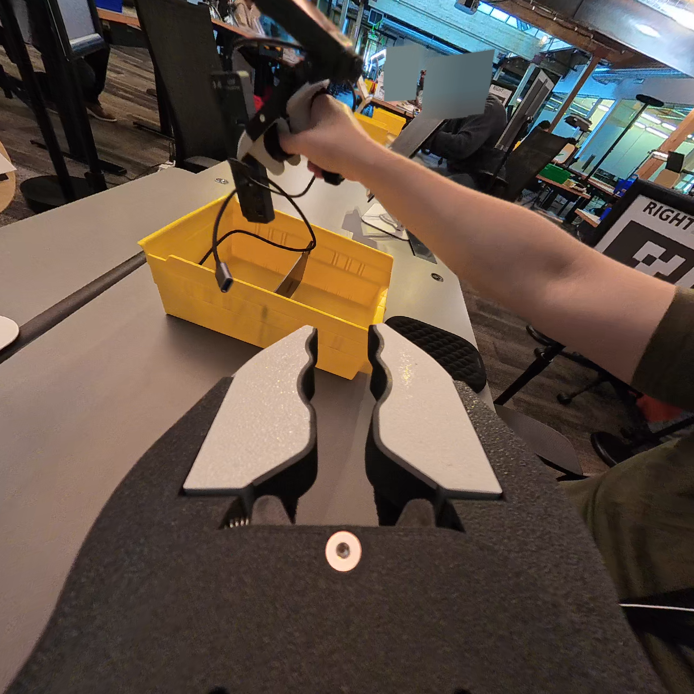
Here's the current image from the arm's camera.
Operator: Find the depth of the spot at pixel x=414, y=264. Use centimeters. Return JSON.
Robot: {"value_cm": 73.6}
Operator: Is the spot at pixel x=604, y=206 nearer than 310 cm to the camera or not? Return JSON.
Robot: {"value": false}
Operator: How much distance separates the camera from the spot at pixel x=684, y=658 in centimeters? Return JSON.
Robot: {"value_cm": 24.9}
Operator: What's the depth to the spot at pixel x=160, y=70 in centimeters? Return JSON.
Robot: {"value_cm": 94.2}
